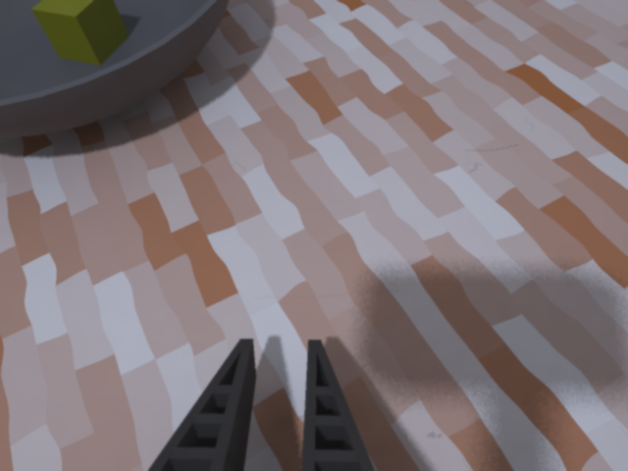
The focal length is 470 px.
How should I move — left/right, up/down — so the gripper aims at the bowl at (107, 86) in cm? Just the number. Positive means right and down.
[-6, -5]
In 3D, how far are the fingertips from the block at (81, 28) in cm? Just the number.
17
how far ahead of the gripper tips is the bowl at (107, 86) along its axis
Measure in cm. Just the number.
7
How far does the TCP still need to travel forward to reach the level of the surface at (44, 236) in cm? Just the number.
5
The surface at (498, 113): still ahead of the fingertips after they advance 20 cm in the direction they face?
No.
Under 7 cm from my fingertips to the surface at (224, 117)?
No.
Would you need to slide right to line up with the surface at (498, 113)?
Yes.
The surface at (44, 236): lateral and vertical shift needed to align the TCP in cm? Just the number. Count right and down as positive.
[-9, 0]
